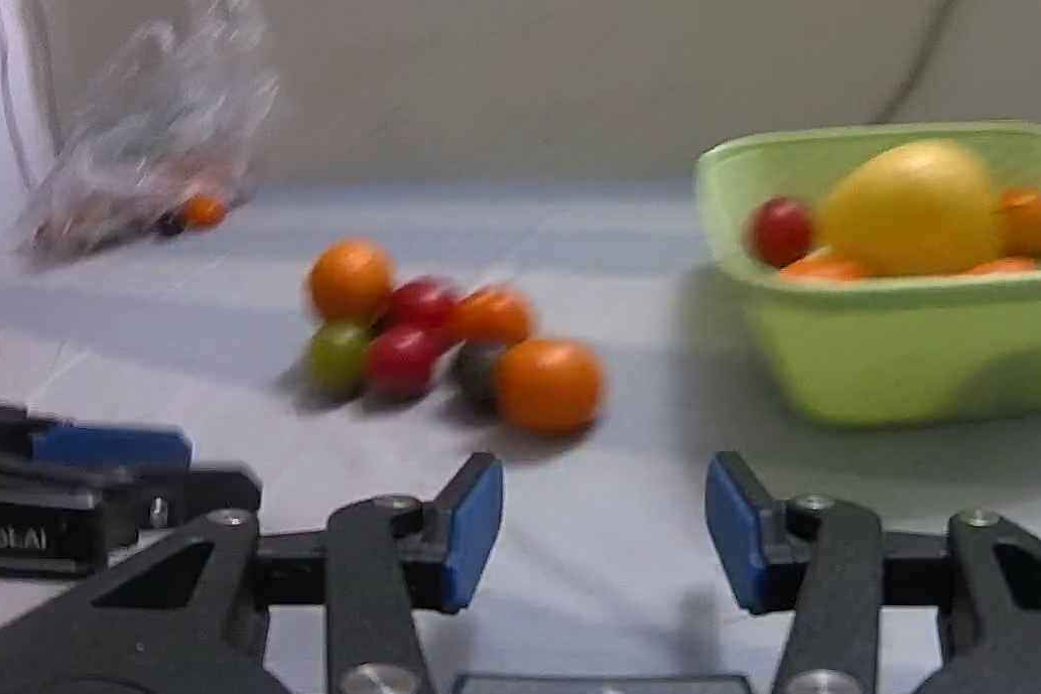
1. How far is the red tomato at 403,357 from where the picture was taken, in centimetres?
About 25.1 centimetres.
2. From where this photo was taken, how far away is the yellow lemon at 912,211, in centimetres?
About 22.0 centimetres.
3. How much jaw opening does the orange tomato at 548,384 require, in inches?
About 1.2 inches.
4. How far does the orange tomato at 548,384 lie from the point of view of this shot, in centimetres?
About 21.7 centimetres.
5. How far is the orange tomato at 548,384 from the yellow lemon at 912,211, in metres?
About 0.124 metres.
